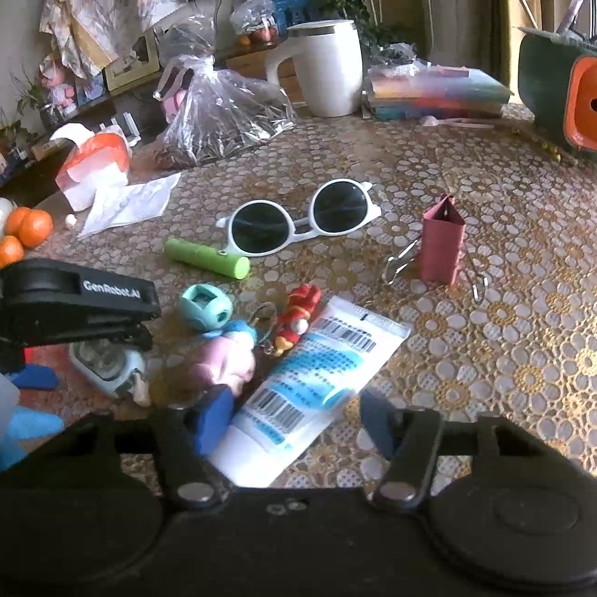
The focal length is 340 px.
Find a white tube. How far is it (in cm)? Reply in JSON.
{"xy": [347, 343], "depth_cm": 17.5}
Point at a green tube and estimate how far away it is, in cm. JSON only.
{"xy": [235, 266], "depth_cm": 23.2}
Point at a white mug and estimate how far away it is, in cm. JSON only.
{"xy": [324, 50], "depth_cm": 32.6}
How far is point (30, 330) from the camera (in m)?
0.11
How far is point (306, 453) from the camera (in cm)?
16.0
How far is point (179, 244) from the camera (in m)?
0.26
